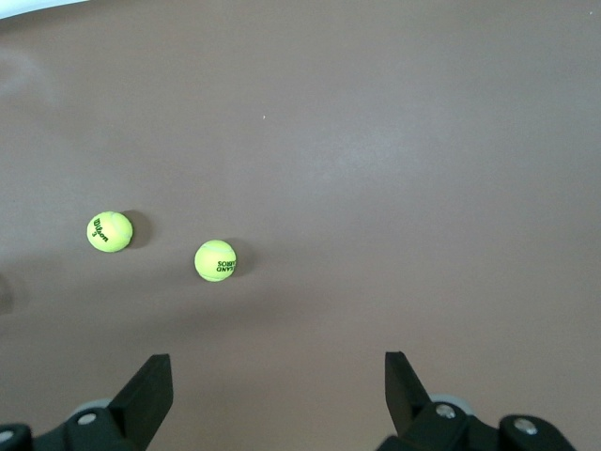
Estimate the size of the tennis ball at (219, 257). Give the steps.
Real size ~ 6.7 cm
Edge pixels: (196, 269), (233, 251)
Size in pixels = sqrt((233 - 196)**2 + (269 - 251)**2) = 41 px
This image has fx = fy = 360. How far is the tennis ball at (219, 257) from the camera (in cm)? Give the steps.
Distance = focal length * real size / size in pixels = 360 * 6.7 / 41 = 58.8 cm
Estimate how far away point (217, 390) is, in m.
0.666
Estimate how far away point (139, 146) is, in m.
0.628
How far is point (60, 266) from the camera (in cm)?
64.8
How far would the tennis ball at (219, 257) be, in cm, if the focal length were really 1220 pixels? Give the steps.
Distance = focal length * real size / size in pixels = 1220 * 6.7 / 41 = 199.4 cm
